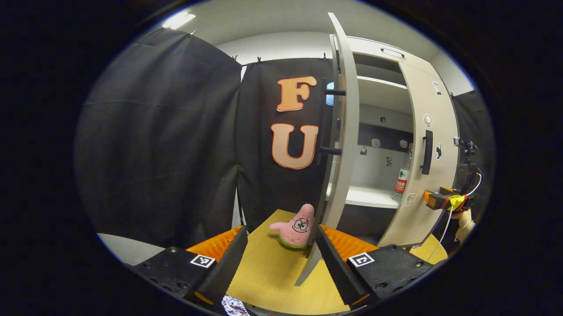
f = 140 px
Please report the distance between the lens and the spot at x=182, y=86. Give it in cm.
49.5 centimeters from the camera.
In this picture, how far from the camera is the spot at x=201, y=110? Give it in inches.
That's 25.6 inches.
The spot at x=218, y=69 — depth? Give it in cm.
It's about 67.1 centimeters away.
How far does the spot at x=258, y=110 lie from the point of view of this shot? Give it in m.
It's roughly 0.924 meters from the lens.
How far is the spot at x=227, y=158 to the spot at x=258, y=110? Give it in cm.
That's roughly 43.3 centimeters.
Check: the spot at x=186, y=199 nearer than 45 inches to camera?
Yes.
